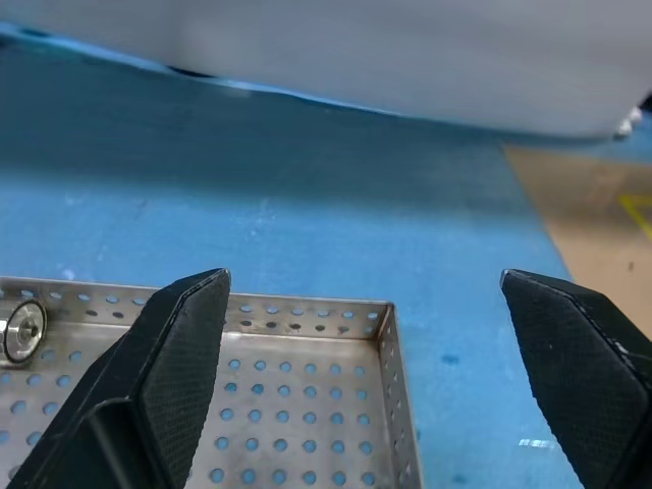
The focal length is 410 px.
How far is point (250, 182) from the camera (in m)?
0.361
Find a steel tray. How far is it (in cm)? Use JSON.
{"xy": [309, 412], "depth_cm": 21.9}
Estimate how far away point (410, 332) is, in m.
0.263
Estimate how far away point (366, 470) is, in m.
0.199
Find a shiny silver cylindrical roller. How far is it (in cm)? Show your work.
Location: (23, 321)
Endpoints: (23, 300), (23, 363)
Size in the image = 363 - 300 = 63 px
Real size ~ 3.4 cm
Distance = focal length * real size / size in the image = 410 * 3.4 / 63 = 22.1 cm
